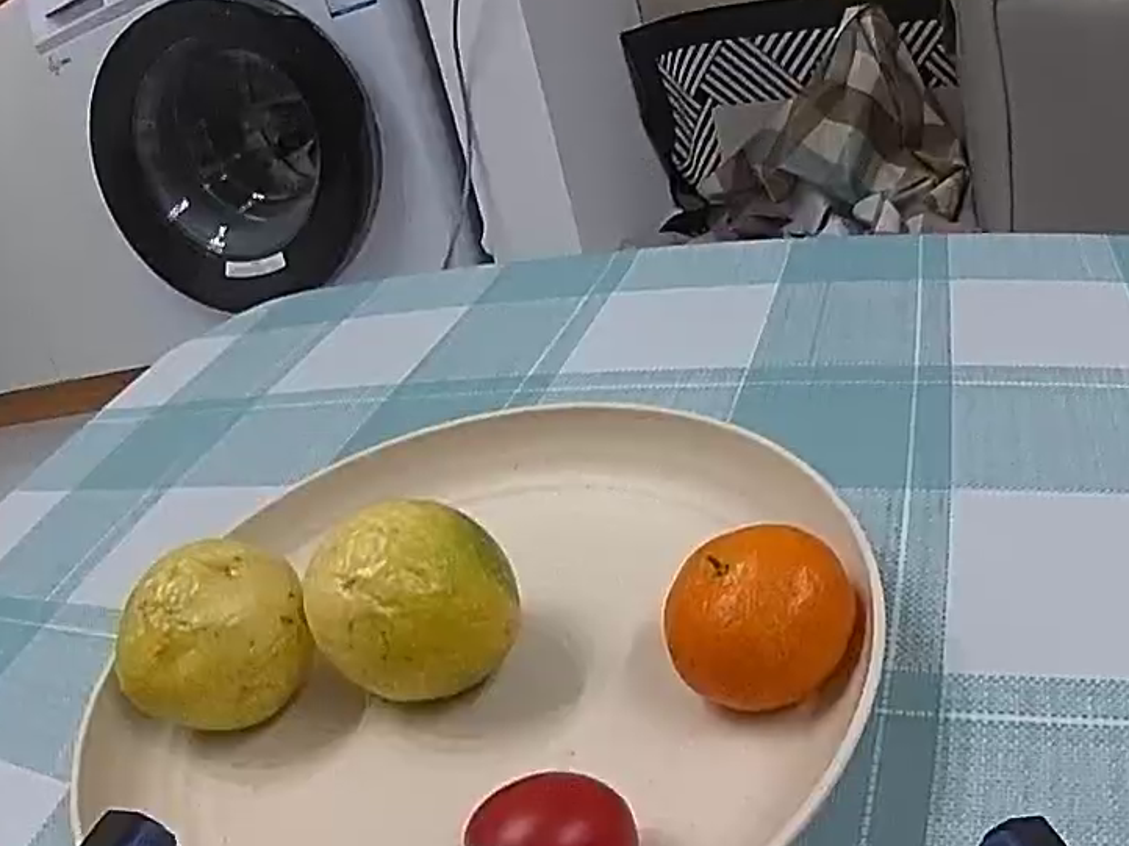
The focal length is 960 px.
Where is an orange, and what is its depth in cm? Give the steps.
Pixel: (762, 615)
Edges: (672, 662), (847, 574)
Span in the image = √((847 − 672)² + (662 − 574)²) = 196 px
Actual span ≈ 4.0 cm
Distance = focal length × actual span / span in the image = 960 × 4.0 / 196 = 19.6 cm
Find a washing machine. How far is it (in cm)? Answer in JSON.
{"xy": [240, 149], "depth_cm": 133.1}
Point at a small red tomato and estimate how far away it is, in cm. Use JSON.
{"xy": [571, 826], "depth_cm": 16.4}
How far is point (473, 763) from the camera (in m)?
0.21
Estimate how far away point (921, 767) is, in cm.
18.9
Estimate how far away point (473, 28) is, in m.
1.01
